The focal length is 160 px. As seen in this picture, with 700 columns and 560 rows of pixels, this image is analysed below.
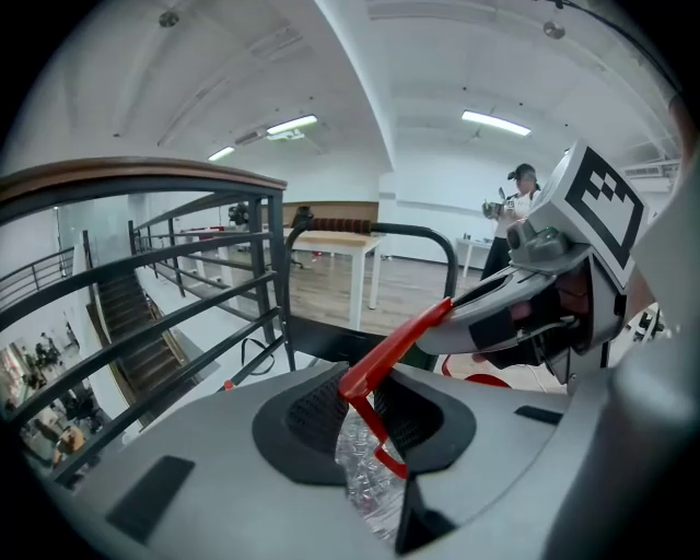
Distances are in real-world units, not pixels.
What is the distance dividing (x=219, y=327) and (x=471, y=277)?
13.733 feet

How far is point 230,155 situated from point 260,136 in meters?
3.037

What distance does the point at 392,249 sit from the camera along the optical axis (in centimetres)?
432.0

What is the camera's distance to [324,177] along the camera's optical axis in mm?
4129

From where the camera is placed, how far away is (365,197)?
4.049 metres

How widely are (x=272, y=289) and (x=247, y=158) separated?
5550mm

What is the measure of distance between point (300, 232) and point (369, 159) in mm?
4332

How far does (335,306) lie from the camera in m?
1.718

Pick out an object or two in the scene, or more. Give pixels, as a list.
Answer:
- person (514, 209)
- red carry handle (394, 345)

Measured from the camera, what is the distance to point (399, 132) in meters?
3.186

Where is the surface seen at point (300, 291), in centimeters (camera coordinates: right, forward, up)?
(-66.4, 204.3, -15.3)

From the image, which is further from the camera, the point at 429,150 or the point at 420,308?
the point at 429,150

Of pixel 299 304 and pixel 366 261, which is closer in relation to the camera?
pixel 299 304

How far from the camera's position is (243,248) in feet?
13.672

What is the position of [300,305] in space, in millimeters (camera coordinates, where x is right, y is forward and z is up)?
(-555, 1700, -278)

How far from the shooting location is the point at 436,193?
3.481 metres

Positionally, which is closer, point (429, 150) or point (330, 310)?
point (330, 310)

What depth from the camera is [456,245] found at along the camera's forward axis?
12.365ft
